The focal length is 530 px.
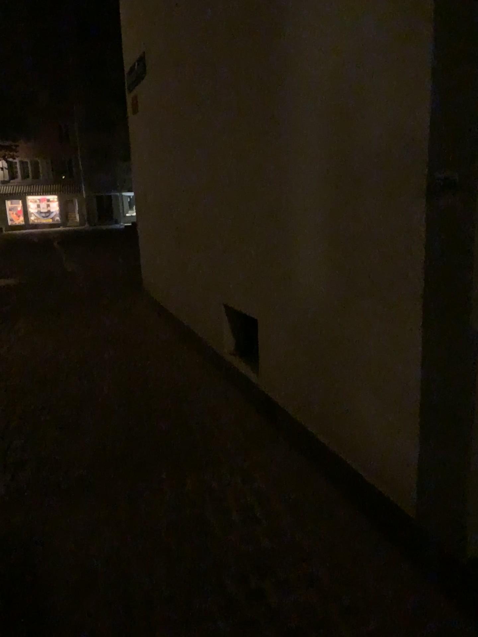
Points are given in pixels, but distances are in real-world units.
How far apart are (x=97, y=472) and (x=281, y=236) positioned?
1.53m

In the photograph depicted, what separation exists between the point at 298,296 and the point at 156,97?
10.1 feet

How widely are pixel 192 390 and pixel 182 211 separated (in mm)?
1590

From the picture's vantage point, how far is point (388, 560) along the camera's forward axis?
202 cm

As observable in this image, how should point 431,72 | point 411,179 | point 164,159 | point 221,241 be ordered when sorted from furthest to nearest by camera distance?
point 164,159
point 221,241
point 411,179
point 431,72

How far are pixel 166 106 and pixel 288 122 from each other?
2.36m

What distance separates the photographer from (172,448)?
9.57ft

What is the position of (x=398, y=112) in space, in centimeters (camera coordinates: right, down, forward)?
(54, -67, 179)

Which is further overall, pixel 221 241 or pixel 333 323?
pixel 221 241

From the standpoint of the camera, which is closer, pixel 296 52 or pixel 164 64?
pixel 296 52

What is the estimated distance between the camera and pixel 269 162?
280 cm

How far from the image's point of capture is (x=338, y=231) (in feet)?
7.34

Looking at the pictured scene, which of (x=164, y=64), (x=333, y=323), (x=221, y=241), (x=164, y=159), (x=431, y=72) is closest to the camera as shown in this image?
(x=431, y=72)

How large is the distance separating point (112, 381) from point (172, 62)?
2.58 m

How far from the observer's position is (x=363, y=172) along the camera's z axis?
79.7 inches

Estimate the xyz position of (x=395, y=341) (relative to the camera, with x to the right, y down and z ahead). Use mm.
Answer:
(580, 108, 1948)

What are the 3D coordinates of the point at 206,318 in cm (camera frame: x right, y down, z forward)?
(-24, 5, 412)

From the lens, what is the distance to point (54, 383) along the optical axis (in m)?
3.93

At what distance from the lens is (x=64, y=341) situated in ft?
16.3

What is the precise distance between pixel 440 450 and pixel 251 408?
5.52 feet

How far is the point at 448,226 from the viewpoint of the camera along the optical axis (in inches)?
65.7

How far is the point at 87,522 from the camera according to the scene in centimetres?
230

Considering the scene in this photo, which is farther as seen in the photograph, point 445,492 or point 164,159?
point 164,159
